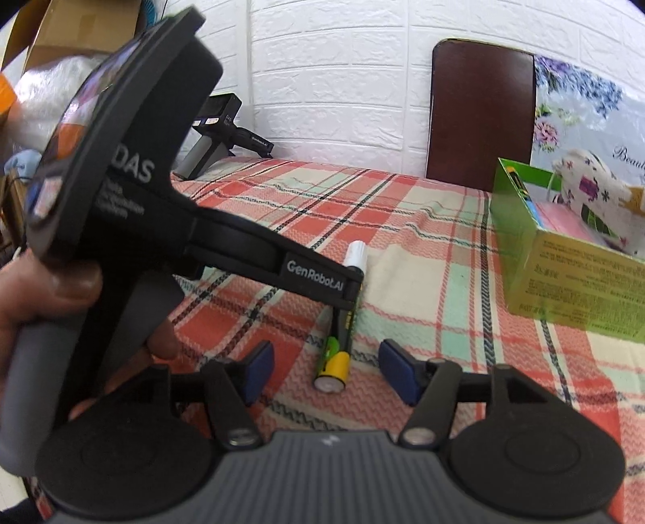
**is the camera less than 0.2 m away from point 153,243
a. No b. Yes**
b

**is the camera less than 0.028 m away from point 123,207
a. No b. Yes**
a

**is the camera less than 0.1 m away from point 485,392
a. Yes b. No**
a

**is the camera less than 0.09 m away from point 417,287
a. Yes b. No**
b

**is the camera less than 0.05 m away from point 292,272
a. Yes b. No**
b

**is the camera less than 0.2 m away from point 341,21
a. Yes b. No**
b

